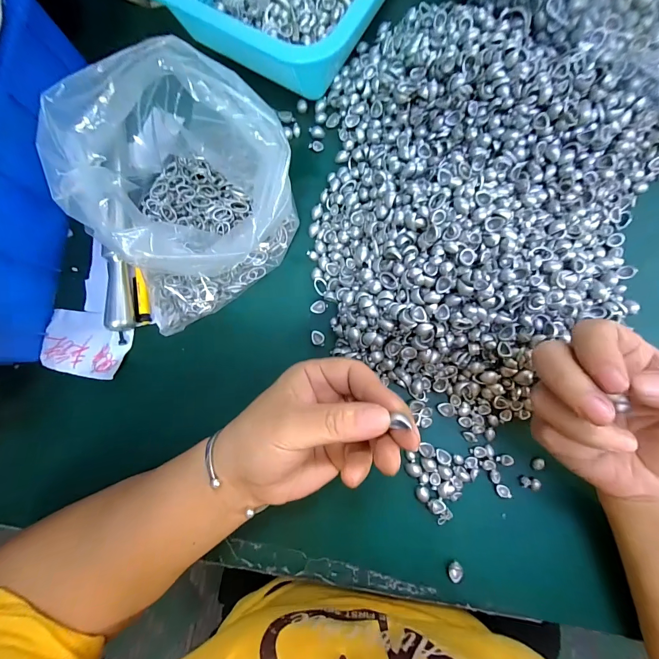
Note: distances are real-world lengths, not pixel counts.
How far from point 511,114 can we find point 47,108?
0.306 m

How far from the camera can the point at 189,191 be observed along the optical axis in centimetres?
26.3

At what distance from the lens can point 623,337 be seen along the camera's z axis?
172mm

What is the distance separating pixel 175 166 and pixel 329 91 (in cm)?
14.5

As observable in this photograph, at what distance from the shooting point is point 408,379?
0.257m

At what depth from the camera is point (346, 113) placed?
0.936 feet

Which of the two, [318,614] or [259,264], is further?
[259,264]

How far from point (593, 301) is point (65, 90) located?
14.77 inches

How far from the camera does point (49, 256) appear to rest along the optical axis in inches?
11.08

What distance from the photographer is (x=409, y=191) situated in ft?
0.812

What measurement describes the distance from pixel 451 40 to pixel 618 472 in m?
0.312

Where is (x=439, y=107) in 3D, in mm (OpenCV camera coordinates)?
(85, -171, 258)

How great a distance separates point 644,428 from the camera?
0.175 m

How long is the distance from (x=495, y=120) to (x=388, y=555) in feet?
1.095

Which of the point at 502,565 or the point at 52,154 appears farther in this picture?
the point at 502,565

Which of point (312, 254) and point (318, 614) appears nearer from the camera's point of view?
point (318, 614)

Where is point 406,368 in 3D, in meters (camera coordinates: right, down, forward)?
(0.059, 0.030, 0.255)

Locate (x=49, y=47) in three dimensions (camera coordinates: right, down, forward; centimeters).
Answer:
(-20.8, -20.9, 24.9)

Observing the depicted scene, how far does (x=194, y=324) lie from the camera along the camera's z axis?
28.1cm

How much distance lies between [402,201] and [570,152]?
12.7cm

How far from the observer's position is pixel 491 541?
0.249 meters
